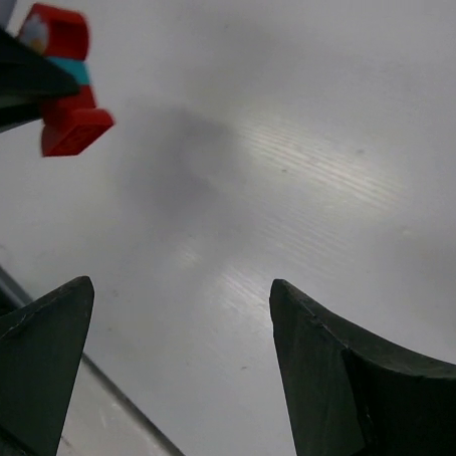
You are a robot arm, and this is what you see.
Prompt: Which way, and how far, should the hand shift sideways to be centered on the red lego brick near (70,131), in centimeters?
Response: 8.2 cm left, approximately.

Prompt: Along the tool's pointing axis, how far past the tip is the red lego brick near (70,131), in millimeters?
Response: Approx. 152 mm.

